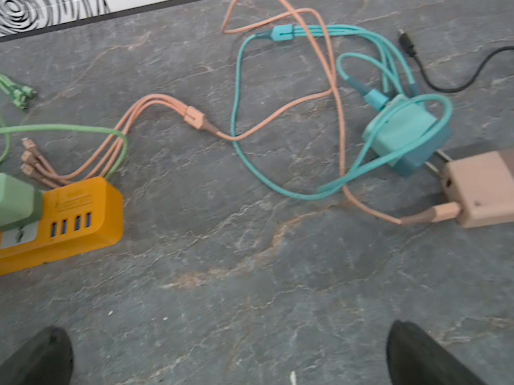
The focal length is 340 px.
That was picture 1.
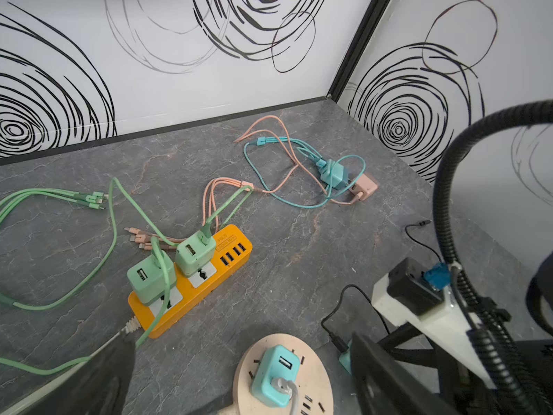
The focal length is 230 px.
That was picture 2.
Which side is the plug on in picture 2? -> left
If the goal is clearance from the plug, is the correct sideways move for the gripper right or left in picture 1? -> left
